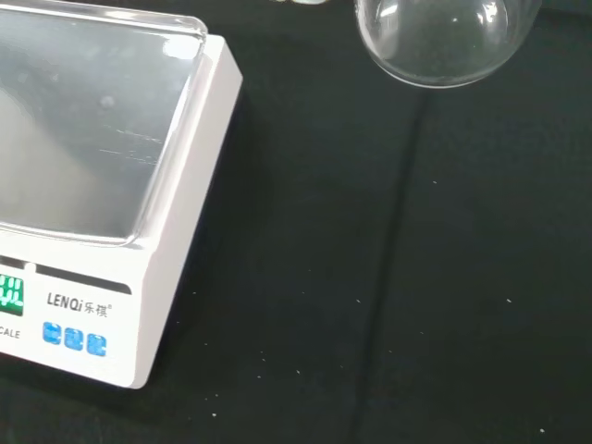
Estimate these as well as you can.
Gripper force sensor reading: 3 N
### From this vantage point, how far off is the spot at pixel (x=44, y=61)? Answer in centimeters.
Roughly 38.4 cm.

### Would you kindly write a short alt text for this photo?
A white electronic scale and a transparent rounded item on a black, speckled surface.

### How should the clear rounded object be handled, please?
Gently, with a light grip.

### how far the spot at pixel (x=342, y=271) from the spot at pixel (x=314, y=234)
Answer in centimeters.
Roughly 3.3 cm.

### Tell me which of the spot at pixel (x=248, y=180) and the balance seen at (x=103, y=185) sits nearer to the lens.
The balance seen at (x=103, y=185).

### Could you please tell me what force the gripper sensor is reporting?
The gripper force sensor is reporting 3 N.

### The spot at pixel (x=44, y=61) and the balance seen at (x=103, y=185): distance? Answer in centimeters.
Roughly 10.7 cm.

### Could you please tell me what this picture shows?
It shows part of a white digital scale with a clear tray on top, resting on a dark surface, with a clear rounded object at the top edge of the view.

